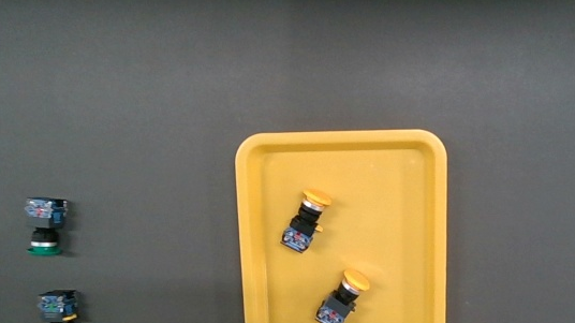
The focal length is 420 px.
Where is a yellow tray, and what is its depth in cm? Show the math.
Pixel: (383, 178)
Edge pixels: (241, 257), (445, 257)
Apparent size = 445 - 241 = 204 px
True size ≈ 26.3 cm
Depth = focal length * true size / apparent size = 420 * 26.3 / 204 = 54.1 cm
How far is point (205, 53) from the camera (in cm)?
54.1
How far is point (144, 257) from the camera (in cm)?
58.6
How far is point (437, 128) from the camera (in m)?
0.533
